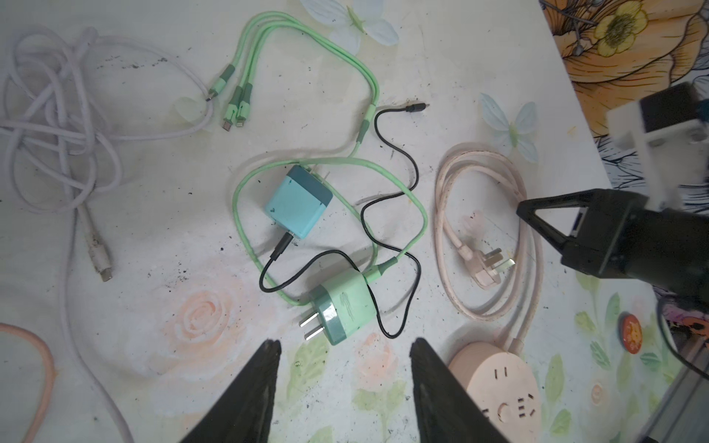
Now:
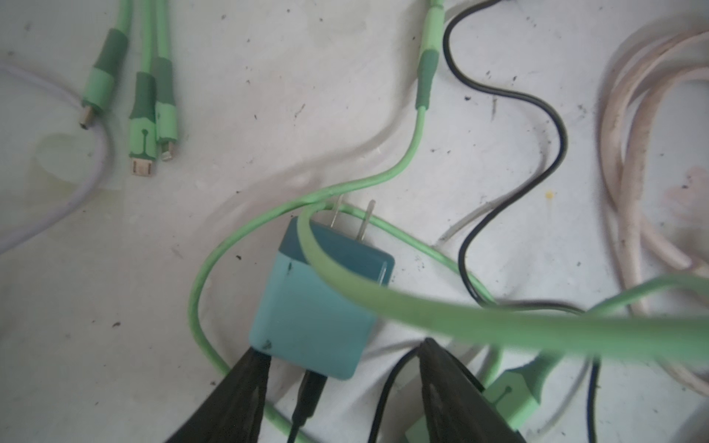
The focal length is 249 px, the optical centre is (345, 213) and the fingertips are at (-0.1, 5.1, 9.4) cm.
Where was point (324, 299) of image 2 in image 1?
[301, 199]
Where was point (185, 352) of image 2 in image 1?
[220, 217]
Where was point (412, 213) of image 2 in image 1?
[345, 188]
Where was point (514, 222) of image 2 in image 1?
[391, 207]
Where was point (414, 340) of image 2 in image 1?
[333, 247]
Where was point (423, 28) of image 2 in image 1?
[366, 110]
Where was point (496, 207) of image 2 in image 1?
[384, 197]
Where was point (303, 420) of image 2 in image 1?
[272, 260]
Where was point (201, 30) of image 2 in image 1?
[268, 77]
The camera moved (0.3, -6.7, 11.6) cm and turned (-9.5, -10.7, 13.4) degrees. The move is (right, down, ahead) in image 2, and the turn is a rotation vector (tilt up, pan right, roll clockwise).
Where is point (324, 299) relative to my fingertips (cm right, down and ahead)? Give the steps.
Same point in image 1: (301, 199)
Lens distortion: small
Without the rotation = (301, 199) rotated by (9.5, 10.7, -13.4) degrees = (340, 163)
Disparity in y = 163 - 299 = -136 px
Pixels from centre = 163 - 213 = -50 px
Depth = (focal length · move down - pixels from centre · move ahead) / disparity = (249 · (-6.7) - (-50) · 11.6) / (-136) = (-1668.3 - (-580)) / (-136) = -1088.3 / (-136) = 8.0 cm
Right of the camera ≈ -0.7 cm
Down from the camera ≈ 2.6 cm
Offset = (right, down, depth) - fingertips = (-0.7, 2.6, 8.0) - (-0.1, 5.1, 9.4) = (-0.6, -2.5, -1.4) cm
Would closing now pinch that exact spot? no
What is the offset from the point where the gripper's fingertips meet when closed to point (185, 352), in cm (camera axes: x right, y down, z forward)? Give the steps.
Same point in image 1: (220, 217)
Lens distortion: small
Without the rotation = (220, 217) rotated by (9.5, 10.7, -13.4) degrees = (273, 199)
Disparity in y = 199 - 352 = -153 px
Pixels from centre = 199 - 213 = -14 px
Depth = (focal length · move down - pixels from centre · move ahead) / disparity = (249 · (-6.7) - (-14) · 11.6) / (-153) = (-1668.3 - (-162.4)) / (-153) = -1505.9 / (-153) = 9.8 cm
Right of the camera ≈ -6.4 cm
Down from the camera ≈ 5.2 cm
Offset = (right, down, depth) - fingertips = (-6.4, 5.2, 9.8) - (-0.1, 5.1, 9.4) = (-6.3, 0.1, 0.4) cm
Would closing now pinch that exact spot? no
